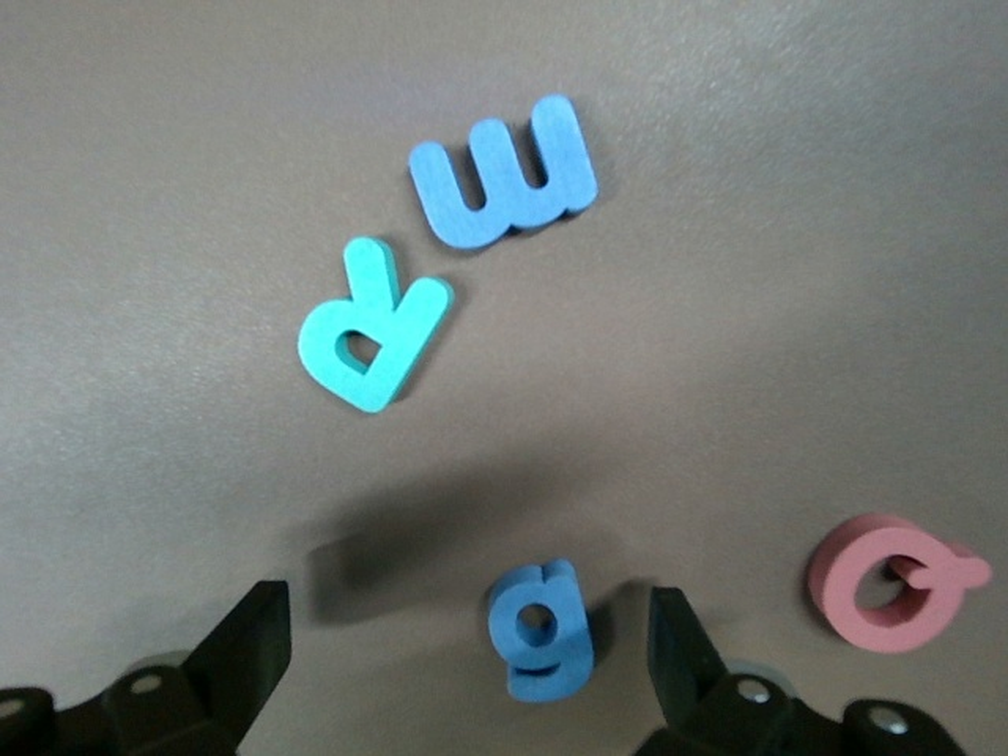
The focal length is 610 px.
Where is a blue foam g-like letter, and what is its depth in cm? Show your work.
Location: (552, 657)
Edge pixels: (526, 568), (554, 700)
Span in the image = √((554 − 526)² + (700 − 568)²) = 135 px
Actual span ≈ 3.4 cm
Depth = focal length × actual span ÷ span in the image = 610 × 3.4 ÷ 135 = 15.4 cm
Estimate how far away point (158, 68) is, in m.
0.133
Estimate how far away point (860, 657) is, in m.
0.156
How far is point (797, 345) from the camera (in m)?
0.142
